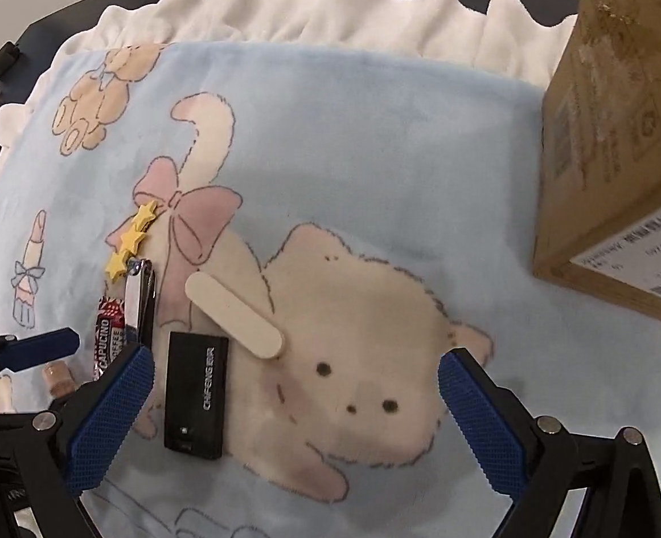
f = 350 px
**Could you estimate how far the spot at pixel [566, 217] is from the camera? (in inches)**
approximately 4 inches

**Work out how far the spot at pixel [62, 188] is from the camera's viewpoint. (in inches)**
approximately 8 inches

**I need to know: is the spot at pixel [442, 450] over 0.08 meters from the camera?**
yes

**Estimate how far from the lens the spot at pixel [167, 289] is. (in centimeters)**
approximately 17 centimeters

